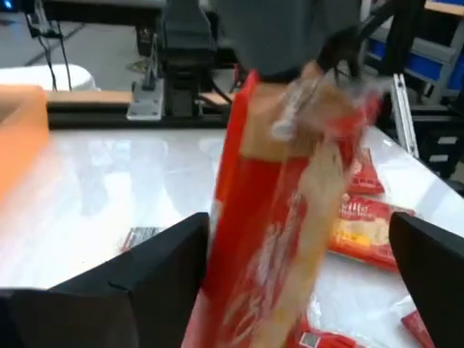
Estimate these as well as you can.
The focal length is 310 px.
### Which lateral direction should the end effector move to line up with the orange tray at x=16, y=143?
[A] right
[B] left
B

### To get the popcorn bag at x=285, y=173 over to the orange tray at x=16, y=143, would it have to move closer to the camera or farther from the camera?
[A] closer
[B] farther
B

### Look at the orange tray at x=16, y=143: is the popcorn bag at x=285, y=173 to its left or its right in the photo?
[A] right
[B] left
A

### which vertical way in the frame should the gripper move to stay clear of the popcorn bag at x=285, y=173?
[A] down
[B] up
A

